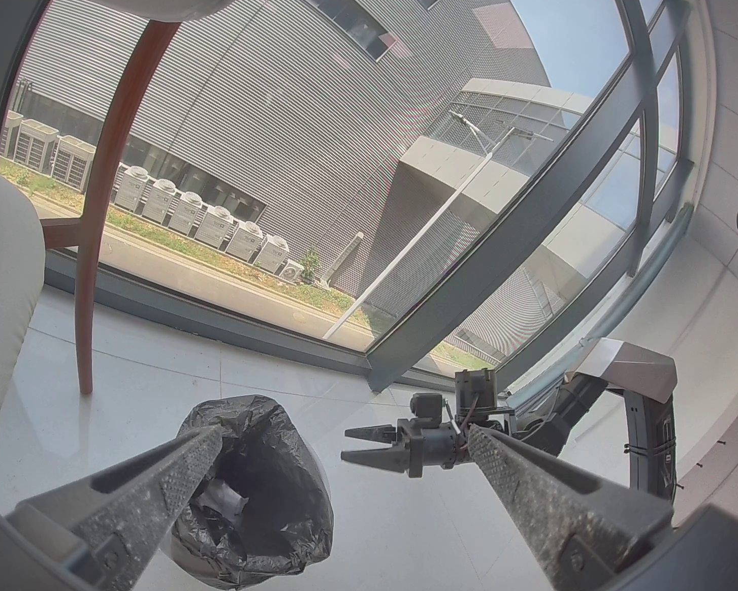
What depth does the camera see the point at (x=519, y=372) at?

About 1.976 meters.

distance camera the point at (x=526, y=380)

Approximately 2.553 meters.

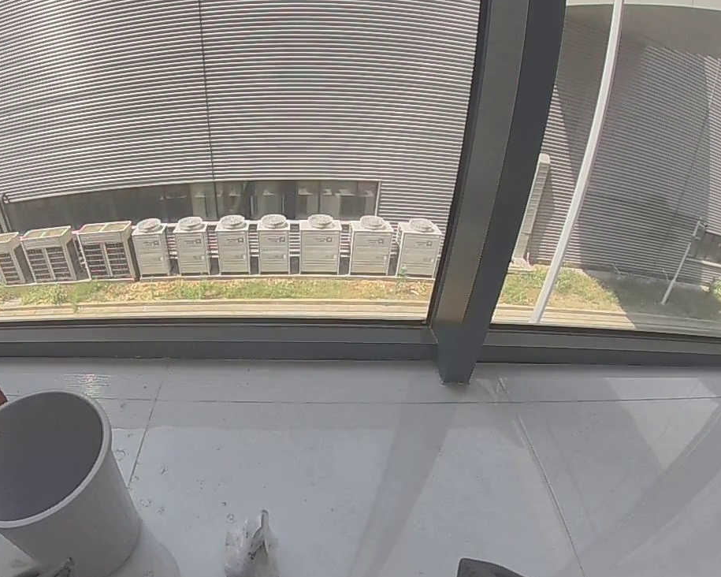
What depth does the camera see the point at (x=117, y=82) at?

About 0.673 meters.

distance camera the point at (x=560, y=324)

Approximately 1.092 meters.

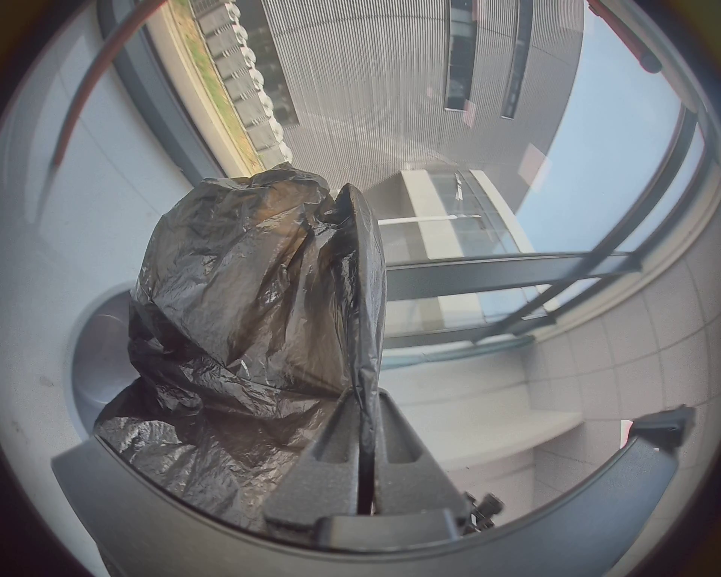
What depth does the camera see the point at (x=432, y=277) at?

About 0.918 meters.

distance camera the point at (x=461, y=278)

Approximately 0.898 meters.

